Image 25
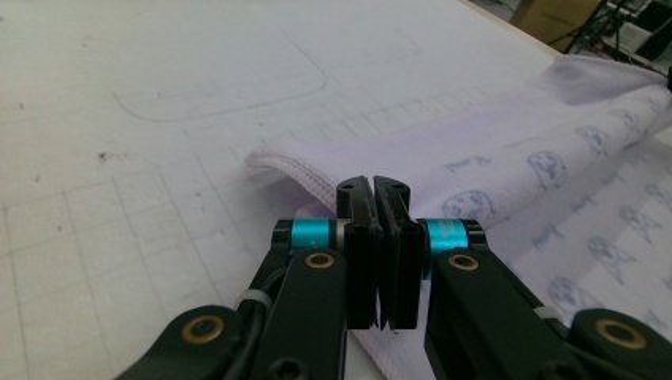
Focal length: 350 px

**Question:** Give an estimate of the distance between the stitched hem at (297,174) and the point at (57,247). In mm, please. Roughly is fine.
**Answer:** 100mm

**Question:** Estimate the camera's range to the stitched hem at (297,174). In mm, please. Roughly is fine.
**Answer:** 161mm

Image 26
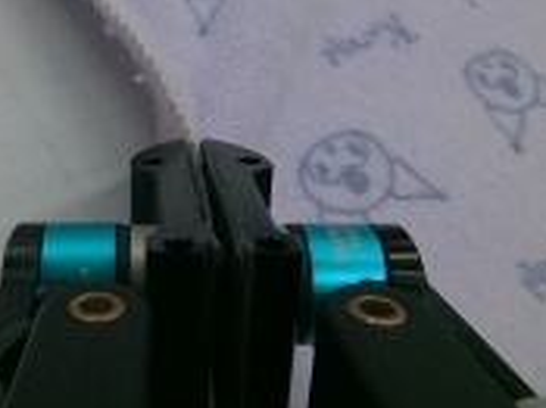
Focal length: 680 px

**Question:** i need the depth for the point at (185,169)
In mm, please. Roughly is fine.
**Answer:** 93mm

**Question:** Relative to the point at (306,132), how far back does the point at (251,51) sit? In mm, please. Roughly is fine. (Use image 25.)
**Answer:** 52mm

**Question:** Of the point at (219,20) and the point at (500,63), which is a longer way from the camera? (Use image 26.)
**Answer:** The point at (500,63)

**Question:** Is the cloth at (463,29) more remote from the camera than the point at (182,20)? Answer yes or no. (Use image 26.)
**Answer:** Yes

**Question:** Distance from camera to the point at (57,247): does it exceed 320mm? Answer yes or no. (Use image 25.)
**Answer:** No

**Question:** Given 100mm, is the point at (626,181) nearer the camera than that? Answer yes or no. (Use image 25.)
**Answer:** No

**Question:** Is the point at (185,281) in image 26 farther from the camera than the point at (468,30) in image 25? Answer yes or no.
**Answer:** No

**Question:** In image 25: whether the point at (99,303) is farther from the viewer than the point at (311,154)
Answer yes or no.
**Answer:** No

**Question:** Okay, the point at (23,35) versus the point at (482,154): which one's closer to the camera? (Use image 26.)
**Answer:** The point at (23,35)

